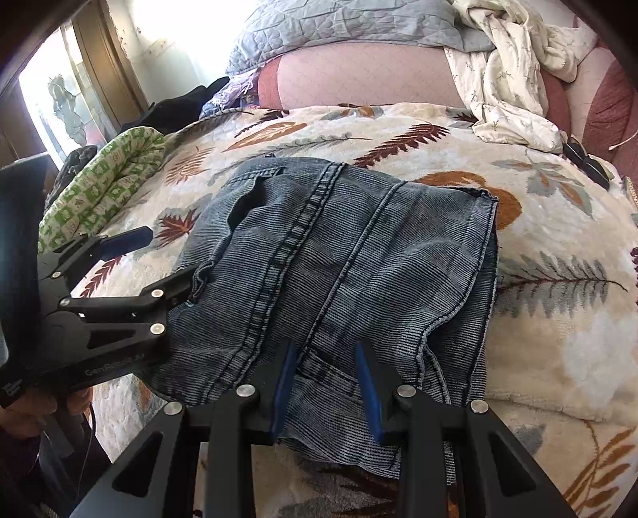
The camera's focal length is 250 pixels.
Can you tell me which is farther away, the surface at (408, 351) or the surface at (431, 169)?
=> The surface at (431, 169).
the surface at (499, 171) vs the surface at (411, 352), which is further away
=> The surface at (499, 171).
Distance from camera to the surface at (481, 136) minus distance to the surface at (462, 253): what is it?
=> 161 millimeters.
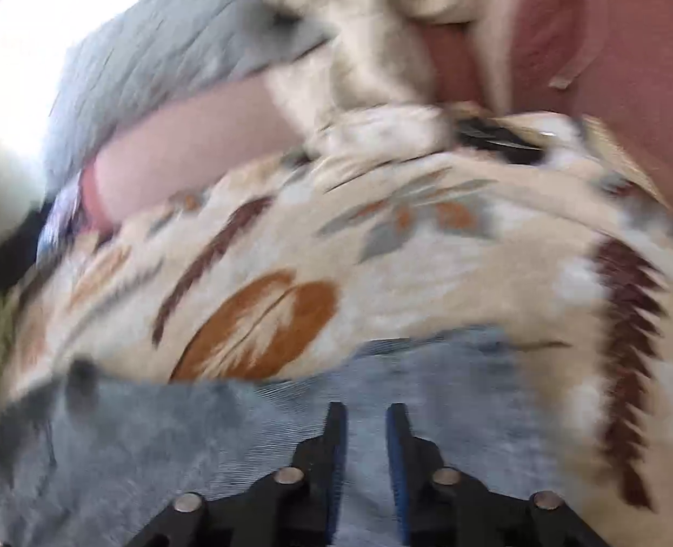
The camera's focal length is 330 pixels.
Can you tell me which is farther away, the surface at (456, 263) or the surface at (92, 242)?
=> The surface at (92, 242).
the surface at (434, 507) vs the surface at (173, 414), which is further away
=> The surface at (173, 414).
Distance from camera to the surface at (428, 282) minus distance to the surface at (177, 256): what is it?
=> -150 millimeters.
